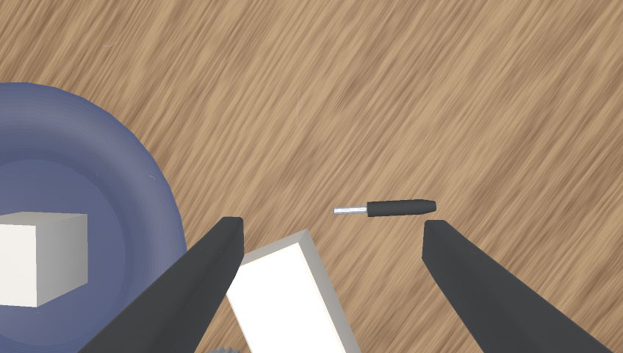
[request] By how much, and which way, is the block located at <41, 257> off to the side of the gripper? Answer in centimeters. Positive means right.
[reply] -13.9
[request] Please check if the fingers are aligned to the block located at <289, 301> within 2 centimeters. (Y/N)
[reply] N
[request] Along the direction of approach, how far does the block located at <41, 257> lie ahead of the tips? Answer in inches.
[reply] 1.6
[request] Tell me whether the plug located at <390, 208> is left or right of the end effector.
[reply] right
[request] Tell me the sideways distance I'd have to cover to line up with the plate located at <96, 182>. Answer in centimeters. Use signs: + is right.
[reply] -13.0
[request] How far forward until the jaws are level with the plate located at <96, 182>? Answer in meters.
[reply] 0.079
